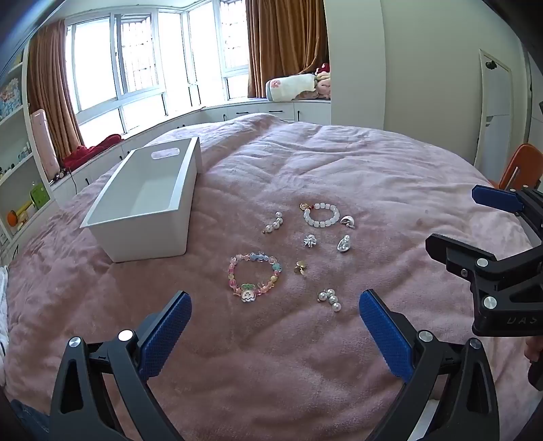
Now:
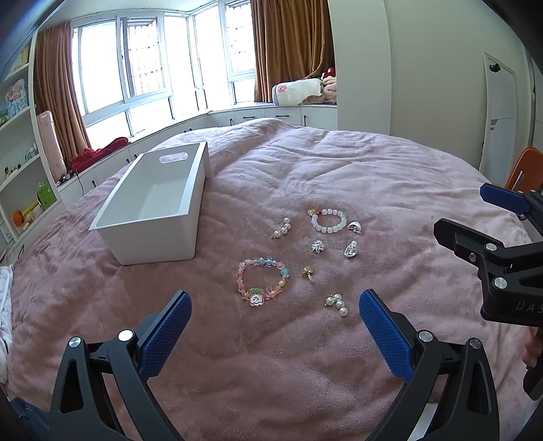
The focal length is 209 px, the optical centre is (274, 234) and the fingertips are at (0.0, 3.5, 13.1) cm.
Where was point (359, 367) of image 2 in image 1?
[353, 364]
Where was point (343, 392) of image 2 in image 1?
[337, 389]
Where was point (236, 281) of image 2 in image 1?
[227, 277]
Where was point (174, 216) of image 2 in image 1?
[164, 212]
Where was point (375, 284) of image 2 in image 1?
[369, 279]
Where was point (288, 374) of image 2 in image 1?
[281, 372]
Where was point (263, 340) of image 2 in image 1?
[255, 337]
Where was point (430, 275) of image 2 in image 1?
[425, 271]
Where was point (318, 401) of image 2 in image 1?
[311, 399]
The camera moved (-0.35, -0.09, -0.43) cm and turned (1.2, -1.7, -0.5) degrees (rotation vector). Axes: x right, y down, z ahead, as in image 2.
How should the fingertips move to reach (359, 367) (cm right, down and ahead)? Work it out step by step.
Same point in image 1: (353, 364)
Lens distortion: too large to triangulate
Estimated depth ≈ 18.5 cm
Right of the camera ≈ 9.6 cm
Down from the camera ≈ 15.0 cm
Offset = (right, down, depth) − fingertips = (9.6, 15.0, 18.5) − (0.0, 3.5, 13.1) = (9.6, 11.5, 5.4) cm
Would closing now pinch that exact spot? no
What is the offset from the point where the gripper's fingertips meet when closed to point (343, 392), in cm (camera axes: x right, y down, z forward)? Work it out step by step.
Same point in image 1: (337, 389)
Lens distortion: too large to triangulate
Estimated depth ≈ 16.6 cm
Right of the camera ≈ 7.4 cm
Down from the camera ≈ 16.9 cm
Offset = (right, down, depth) − fingertips = (7.4, 16.9, 16.6) − (0.0, 3.5, 13.1) = (7.4, 13.4, 3.5) cm
Would closing now pinch that exact spot? no
